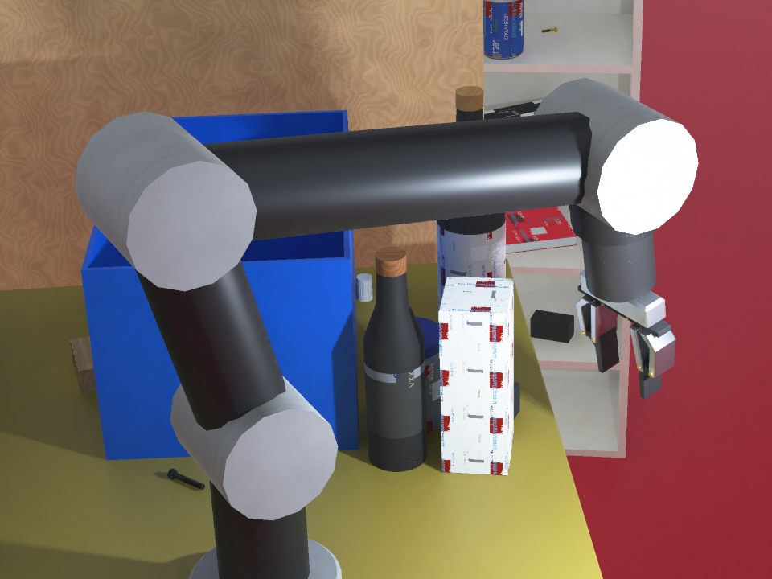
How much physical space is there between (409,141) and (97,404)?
0.627 m

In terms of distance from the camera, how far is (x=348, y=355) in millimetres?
1704

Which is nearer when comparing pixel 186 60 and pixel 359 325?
pixel 359 325

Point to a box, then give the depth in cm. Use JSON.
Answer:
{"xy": [476, 375], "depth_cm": 165.5}

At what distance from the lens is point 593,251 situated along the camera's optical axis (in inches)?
60.27

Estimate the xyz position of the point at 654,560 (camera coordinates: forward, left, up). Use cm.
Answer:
(303.9, -47.7, -48.3)

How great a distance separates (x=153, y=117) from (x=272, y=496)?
32.8 centimetres

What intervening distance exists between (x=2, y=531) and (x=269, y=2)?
0.900 metres

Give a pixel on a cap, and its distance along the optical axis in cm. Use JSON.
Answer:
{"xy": [364, 287], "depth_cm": 202.6}

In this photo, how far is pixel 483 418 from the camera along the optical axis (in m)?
1.677

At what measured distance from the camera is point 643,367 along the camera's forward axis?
1592mm

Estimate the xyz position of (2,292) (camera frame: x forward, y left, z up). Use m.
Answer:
(2.087, 0.468, -0.003)

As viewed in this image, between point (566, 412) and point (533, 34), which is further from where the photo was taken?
point (566, 412)

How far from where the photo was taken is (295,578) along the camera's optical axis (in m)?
1.491

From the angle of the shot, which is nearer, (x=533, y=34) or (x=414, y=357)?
(x=414, y=357)

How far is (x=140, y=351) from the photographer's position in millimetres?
1695

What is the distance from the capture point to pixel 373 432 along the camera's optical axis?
1.709 metres

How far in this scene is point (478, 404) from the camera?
1.671 metres

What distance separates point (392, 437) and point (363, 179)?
42.3 centimetres
